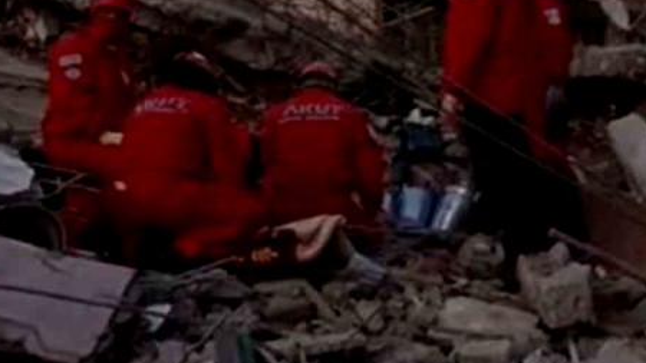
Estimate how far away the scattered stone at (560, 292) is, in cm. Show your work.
Opposite edges: (557, 243), (557, 330)
Physical size ~ 31.4 cm
Apparent size = 330 - 243 = 87 px
Focal length ~ 1540 px
Distance = focal length * physical size / apparent size = 1540 * 31.4 / 87 = 555.8 cm
